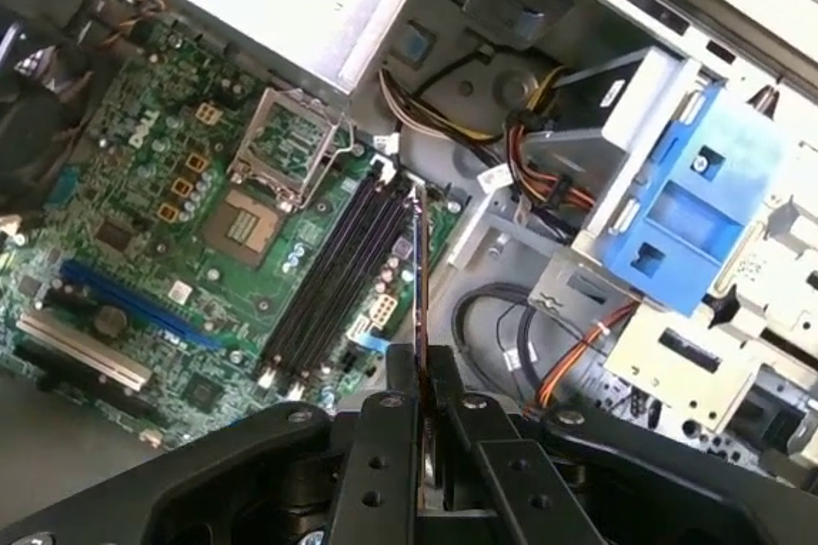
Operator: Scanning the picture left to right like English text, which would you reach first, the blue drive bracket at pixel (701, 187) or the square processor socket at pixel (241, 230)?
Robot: The square processor socket.
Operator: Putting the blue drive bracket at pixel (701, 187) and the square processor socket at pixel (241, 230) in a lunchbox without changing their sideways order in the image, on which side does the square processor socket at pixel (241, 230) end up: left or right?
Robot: Left.
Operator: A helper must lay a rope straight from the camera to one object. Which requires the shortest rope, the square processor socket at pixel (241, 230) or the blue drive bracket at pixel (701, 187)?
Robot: The blue drive bracket.
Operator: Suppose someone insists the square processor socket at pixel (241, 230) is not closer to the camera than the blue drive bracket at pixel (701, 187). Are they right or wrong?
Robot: Right.
